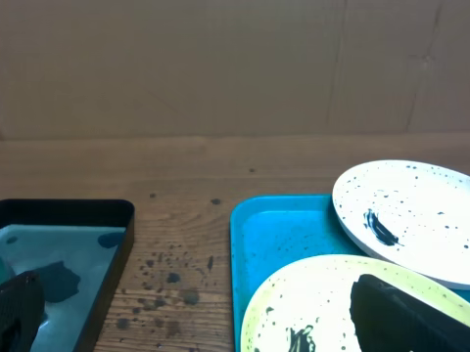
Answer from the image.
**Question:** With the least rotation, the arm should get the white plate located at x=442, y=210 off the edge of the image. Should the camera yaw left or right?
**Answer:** left

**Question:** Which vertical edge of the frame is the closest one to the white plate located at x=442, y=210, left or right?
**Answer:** right

